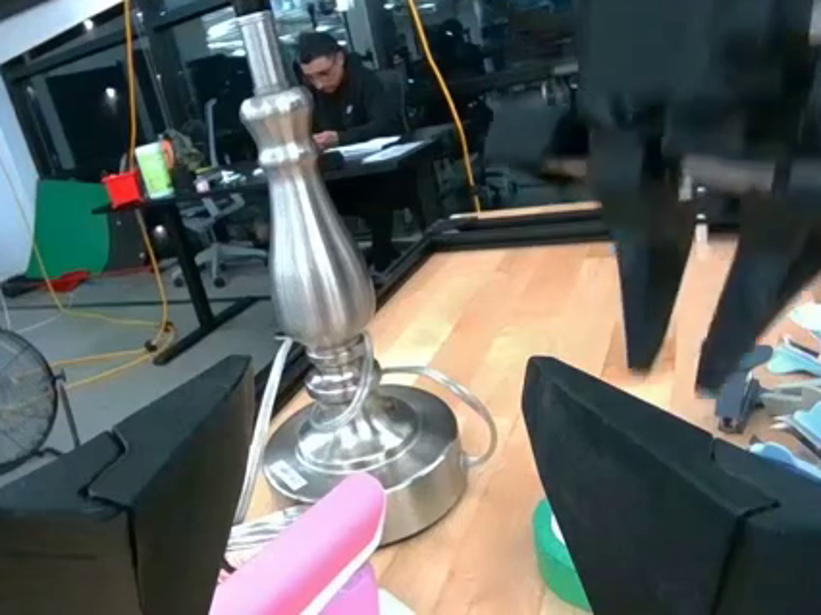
In the approach direction, what's the distance between the fingertips and the pink stapler in meters? Reply in plain English. Answer: In the gripper's forward direction, the gap from the tips to the pink stapler measures 0.093 m.
Give me the in-plane correction for aiming the gripper at the pink stapler. Use meters. Reply in plain English. Answer: To center the pink stapler on the tool axis, the gripper moves 0.018 m left and 0.139 m down.
